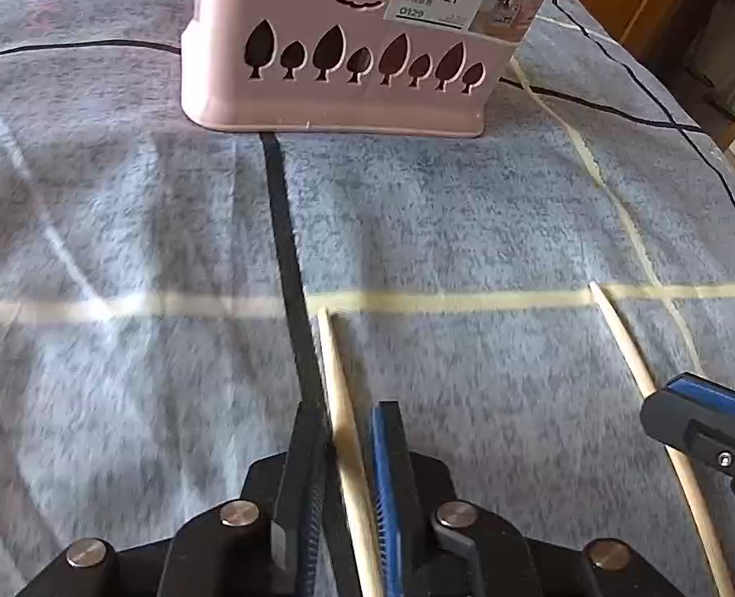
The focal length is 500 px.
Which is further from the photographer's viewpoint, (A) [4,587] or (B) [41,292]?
(B) [41,292]

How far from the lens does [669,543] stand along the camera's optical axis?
13.9cm

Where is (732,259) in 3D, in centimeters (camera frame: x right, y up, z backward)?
(23.0, 2.3, -25.2)

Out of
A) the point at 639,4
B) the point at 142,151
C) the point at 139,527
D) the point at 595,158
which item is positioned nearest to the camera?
the point at 139,527

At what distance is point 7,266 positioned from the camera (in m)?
0.127

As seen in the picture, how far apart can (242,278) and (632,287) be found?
166 mm

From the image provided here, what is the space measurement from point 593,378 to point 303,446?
0.384ft

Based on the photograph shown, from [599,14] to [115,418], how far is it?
5.959ft

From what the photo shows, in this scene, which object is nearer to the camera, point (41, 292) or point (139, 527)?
point (139, 527)

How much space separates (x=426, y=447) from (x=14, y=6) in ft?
1.047

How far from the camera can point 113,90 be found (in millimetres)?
184

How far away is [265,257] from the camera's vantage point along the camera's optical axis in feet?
0.522

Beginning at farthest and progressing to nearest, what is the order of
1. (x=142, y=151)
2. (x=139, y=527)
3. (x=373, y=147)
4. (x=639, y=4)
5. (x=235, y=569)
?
(x=639, y=4) → (x=373, y=147) → (x=142, y=151) → (x=139, y=527) → (x=235, y=569)

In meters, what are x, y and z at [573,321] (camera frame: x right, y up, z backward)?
(0.080, -0.009, -0.182)

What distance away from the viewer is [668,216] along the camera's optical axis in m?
0.243

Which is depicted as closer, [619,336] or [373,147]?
[619,336]

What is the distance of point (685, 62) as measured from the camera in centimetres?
259.8

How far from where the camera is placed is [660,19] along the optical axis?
4.607 feet

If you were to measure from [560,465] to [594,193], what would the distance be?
0.147 m

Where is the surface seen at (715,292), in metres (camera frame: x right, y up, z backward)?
(0.190, 0.002, -0.225)

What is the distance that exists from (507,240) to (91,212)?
0.157 meters

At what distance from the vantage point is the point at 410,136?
21.9 centimetres

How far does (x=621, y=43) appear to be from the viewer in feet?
4.869
